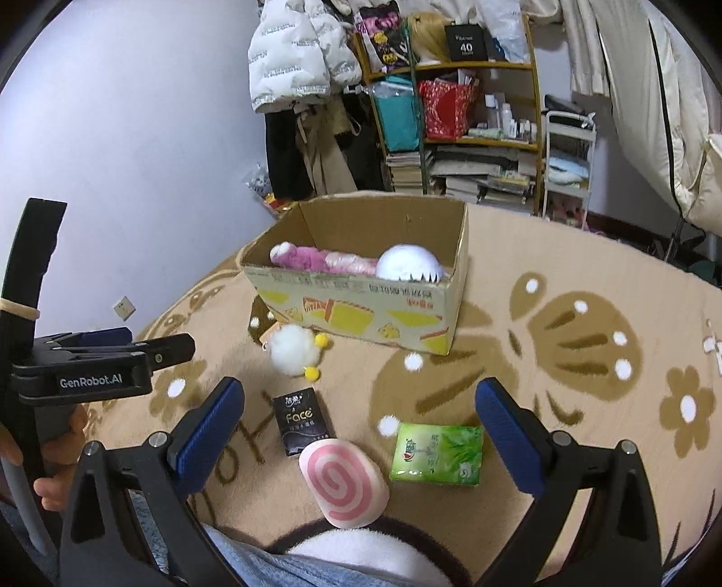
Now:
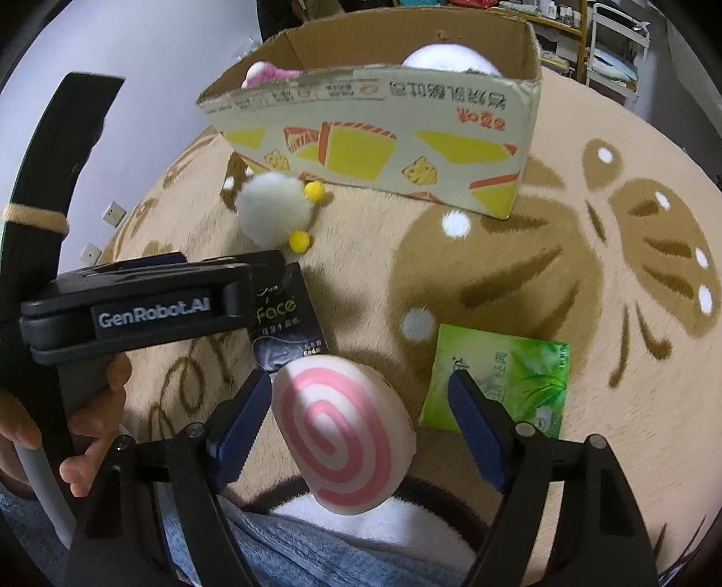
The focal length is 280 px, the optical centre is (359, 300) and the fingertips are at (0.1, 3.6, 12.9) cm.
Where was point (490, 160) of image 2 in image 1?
[429, 324]
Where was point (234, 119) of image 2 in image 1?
[268, 283]
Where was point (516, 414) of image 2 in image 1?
[446, 467]
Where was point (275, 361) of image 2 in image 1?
[298, 446]
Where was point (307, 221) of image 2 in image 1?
[317, 360]
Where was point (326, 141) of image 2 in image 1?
[330, 309]
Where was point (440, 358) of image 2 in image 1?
[399, 441]
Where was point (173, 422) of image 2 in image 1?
[209, 493]
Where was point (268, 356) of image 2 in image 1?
[294, 444]
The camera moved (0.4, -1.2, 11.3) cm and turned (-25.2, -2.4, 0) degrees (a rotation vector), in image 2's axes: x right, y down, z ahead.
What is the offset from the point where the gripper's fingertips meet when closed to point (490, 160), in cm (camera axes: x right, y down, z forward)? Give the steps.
Match in image 1: (429, 324)
Lens distortion: too large to triangulate
Estimated depth ≈ 12.9 cm
Right of the camera ≈ 7.3 cm
Down from the camera ≈ -7.8 cm
Offset = (right, down, depth) - fingertips = (7.3, -7.8, 12.9) - (0.1, 3.6, 12.9) = (7.2, -11.4, 0.0) cm
Would the fingertips close on that exact spot? no
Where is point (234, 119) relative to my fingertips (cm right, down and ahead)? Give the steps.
Match in image 1: (268, 283)
Lens distortion: too large to triangulate
Estimated depth ≈ 16.8 cm
Right of the camera ≈ -9.7 cm
Down from the camera ≈ -14.1 cm
Offset = (right, down, depth) - fingertips = (-9.7, -14.1, 16.8) - (0.1, 3.6, 12.9) = (-9.8, -17.7, 3.9) cm
Would the fingertips close on that exact spot? no
